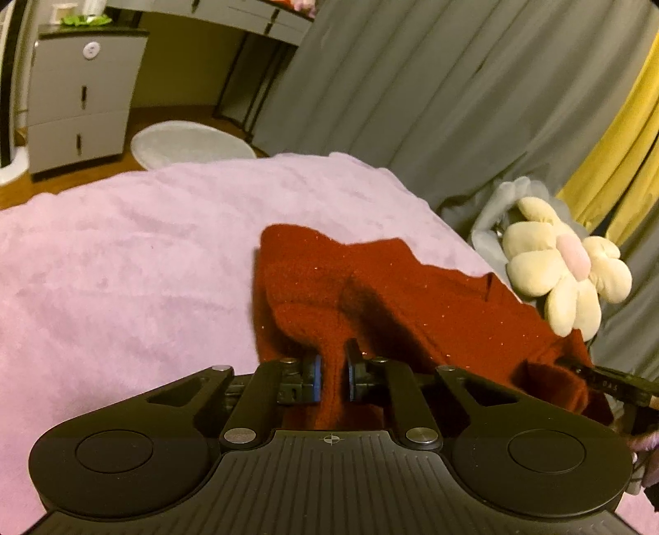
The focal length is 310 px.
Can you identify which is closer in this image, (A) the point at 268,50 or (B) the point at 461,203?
(B) the point at 461,203

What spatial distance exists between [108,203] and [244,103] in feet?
5.310

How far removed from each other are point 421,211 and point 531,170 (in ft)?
2.769

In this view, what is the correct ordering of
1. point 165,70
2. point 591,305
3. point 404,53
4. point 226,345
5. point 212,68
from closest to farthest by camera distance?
point 226,345 < point 591,305 < point 404,53 < point 165,70 < point 212,68

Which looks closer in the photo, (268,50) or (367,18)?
(367,18)

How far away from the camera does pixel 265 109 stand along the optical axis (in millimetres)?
1383

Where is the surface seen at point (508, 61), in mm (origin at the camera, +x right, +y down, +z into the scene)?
(648, -770, 774)

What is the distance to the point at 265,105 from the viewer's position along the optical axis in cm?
138.8

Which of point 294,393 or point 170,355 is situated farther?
point 170,355

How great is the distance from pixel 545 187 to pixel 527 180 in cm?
16.1

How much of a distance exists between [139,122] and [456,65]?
55.88 inches

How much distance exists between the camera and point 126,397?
115mm

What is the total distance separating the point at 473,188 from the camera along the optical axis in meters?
1.026

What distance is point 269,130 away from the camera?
1410 mm

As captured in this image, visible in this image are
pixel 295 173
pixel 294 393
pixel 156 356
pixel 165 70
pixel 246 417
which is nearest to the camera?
pixel 246 417

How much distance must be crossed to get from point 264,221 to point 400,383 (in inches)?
8.24

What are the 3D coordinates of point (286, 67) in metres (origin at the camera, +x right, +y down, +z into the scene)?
(-0.216, -1.012, 1.257)

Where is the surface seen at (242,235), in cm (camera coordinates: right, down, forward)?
(-7.0, -3.0, 23.7)

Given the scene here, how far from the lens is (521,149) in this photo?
2.903 ft

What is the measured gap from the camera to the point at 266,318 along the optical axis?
18.4 centimetres

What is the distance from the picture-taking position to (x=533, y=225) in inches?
31.64

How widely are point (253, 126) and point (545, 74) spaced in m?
1.424

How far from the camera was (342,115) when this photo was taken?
1.197 meters
